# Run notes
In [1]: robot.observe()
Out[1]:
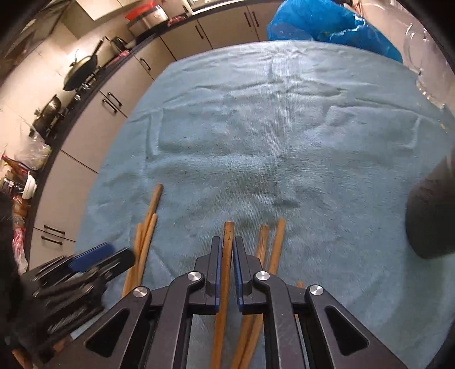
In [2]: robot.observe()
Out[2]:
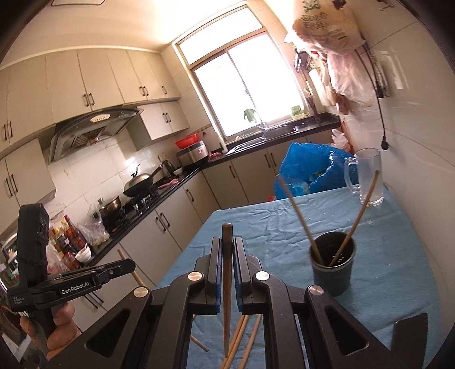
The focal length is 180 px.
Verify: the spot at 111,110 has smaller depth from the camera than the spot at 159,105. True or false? true
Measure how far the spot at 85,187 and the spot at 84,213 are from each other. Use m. 0.237 m
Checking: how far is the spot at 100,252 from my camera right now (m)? 0.808 m
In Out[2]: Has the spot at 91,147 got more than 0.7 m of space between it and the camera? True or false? true
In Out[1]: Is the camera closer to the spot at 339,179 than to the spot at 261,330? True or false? false
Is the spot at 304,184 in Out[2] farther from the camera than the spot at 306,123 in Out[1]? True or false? true
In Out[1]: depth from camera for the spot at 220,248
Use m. 0.107 m
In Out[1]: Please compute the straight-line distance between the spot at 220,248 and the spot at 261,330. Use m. 0.078 m
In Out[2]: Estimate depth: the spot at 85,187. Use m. 1.192 m
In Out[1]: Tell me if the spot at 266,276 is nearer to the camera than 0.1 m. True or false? true
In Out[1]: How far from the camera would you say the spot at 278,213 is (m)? 0.136 m
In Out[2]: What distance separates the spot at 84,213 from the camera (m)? 1.145 m
